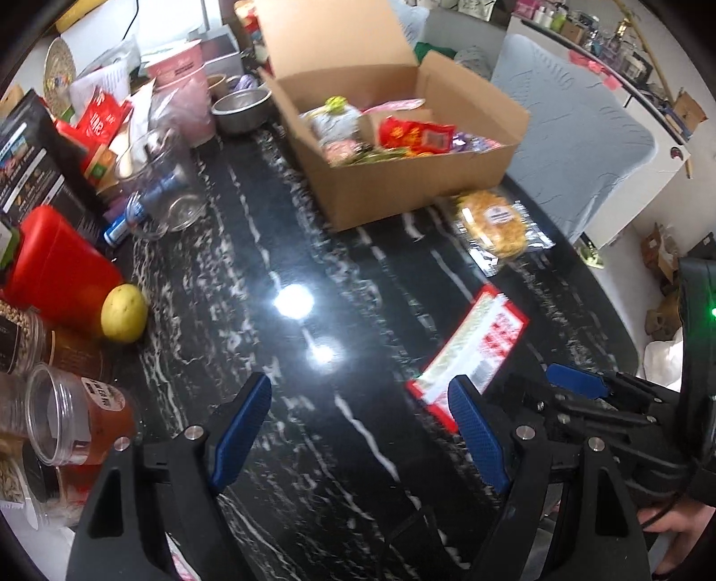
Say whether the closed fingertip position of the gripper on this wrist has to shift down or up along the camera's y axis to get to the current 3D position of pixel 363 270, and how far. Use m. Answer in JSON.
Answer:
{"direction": "up", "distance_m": 0.065}

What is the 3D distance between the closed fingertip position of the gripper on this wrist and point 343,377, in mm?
93

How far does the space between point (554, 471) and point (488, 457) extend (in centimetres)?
2.3

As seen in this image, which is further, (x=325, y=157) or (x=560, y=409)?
(x=325, y=157)

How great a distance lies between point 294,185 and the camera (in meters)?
0.30

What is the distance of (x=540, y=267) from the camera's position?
0.888 feet

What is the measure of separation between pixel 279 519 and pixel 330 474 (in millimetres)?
64

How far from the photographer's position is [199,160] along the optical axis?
1.053 feet

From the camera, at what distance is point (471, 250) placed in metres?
0.26

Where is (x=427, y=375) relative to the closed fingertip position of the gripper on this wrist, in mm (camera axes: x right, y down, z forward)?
(57, 25, 82)

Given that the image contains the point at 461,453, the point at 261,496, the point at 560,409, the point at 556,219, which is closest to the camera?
the point at 560,409

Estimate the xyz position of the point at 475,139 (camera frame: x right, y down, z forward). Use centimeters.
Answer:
(13.8, -19.1, 25.8)

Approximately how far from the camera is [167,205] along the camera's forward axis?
9.84 inches

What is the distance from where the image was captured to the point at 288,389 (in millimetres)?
213

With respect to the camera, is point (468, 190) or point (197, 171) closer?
point (468, 190)

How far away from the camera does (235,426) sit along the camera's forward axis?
0.251ft

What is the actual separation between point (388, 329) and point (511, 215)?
0.617 feet

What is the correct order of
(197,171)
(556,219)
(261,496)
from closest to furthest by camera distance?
1. (261,496)
2. (197,171)
3. (556,219)

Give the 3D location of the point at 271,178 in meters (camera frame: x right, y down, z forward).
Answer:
(-0.104, -0.152, 0.302)

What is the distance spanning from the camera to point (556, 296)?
0.846 ft

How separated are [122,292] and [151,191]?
0.10m

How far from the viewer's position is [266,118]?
341 mm

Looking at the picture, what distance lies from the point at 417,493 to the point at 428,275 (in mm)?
199

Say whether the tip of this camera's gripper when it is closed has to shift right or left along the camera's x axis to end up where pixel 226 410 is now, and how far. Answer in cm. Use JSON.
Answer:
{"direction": "left", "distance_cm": 4.5}

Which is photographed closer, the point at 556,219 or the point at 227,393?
the point at 227,393

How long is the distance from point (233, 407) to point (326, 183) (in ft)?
0.66

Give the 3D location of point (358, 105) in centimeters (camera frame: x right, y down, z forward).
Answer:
(0.3, -31.5, 35.8)
